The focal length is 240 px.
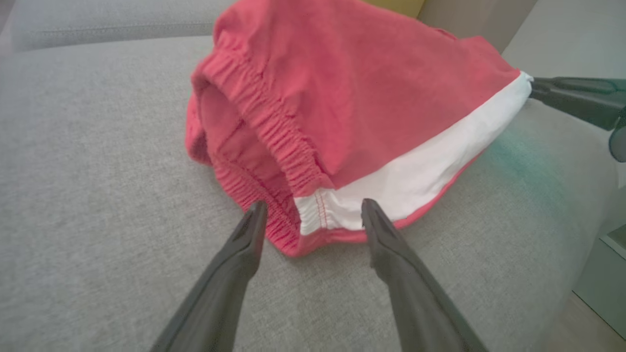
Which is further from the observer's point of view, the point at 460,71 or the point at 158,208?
the point at 460,71

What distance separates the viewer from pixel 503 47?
722 millimetres

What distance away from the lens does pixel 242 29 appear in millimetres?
102

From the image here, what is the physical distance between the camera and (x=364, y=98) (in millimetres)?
133

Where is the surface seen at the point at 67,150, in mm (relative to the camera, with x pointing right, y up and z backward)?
(-163, 24, -152)

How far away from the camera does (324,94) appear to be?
11.8 cm

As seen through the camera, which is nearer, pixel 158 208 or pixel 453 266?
pixel 158 208

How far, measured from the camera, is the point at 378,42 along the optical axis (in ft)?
0.417

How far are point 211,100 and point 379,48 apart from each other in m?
0.093

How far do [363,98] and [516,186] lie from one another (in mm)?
224

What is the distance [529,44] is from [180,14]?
94.9 centimetres

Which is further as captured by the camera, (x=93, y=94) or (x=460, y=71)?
(x=93, y=94)

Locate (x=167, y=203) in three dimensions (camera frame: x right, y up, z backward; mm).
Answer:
(-88, -10, -143)

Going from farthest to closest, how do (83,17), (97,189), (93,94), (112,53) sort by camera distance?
(83,17)
(112,53)
(93,94)
(97,189)

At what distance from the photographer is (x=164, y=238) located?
130 mm

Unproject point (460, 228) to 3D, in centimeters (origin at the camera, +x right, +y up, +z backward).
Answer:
(11.8, -3.3, -18.9)

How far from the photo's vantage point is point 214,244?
0.134 m

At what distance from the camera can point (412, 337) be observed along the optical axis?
6.1 cm

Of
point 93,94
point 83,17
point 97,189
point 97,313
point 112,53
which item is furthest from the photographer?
point 83,17

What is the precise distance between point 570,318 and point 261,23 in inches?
11.76

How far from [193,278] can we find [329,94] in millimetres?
117

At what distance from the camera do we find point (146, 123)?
181 millimetres

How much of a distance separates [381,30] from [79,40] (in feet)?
1.658
